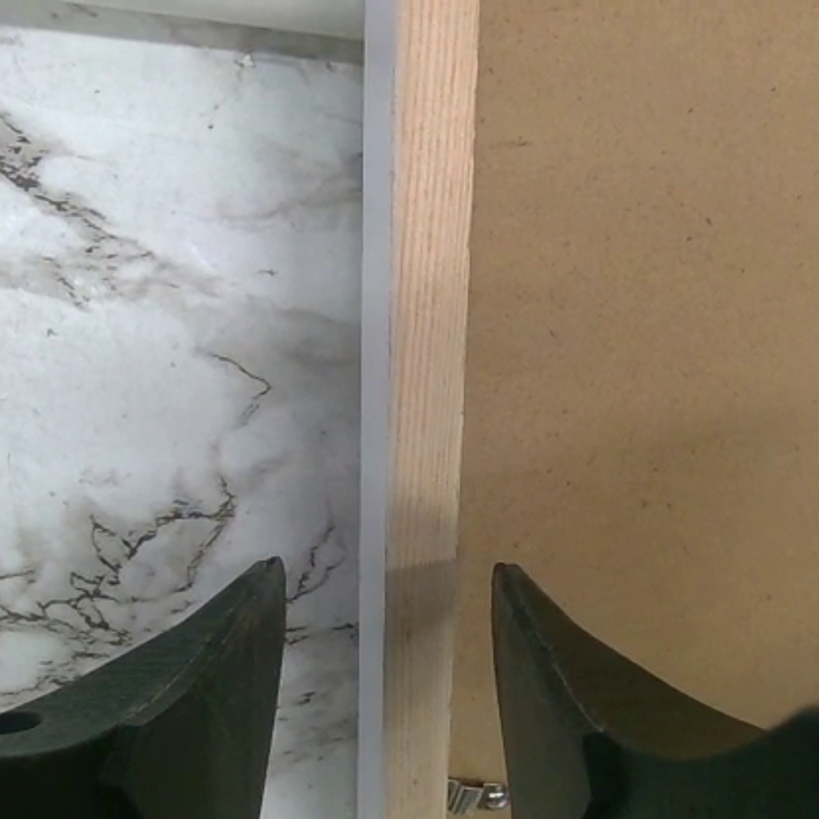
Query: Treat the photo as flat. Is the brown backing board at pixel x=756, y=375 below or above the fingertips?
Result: Above.
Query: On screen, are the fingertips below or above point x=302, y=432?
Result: Below.
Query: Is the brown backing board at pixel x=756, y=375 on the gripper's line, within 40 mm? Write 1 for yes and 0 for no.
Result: 0
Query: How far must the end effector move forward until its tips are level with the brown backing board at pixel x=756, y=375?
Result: 47 mm.
